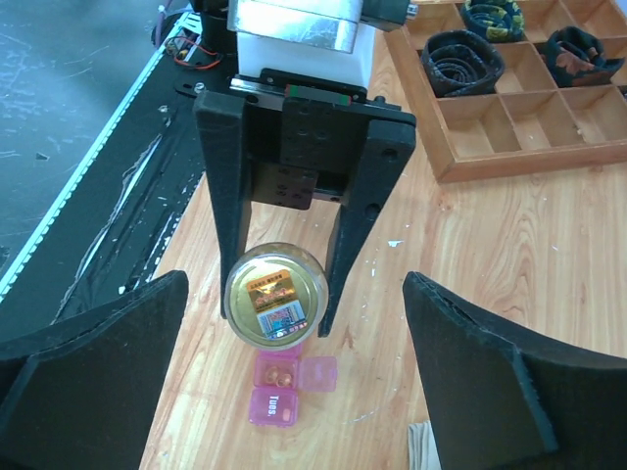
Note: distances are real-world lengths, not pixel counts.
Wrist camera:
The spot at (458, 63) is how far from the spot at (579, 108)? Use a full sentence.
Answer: Going straight from the spot at (579, 108) to the spot at (458, 63) covers 183 mm.
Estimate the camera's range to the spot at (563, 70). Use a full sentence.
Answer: The spot at (563, 70) appears at a camera distance of 469 mm.
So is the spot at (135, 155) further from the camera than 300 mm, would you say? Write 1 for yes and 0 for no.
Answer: 1
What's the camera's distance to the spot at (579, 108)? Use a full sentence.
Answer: The camera sees the spot at (579, 108) at a depth of 506 mm.
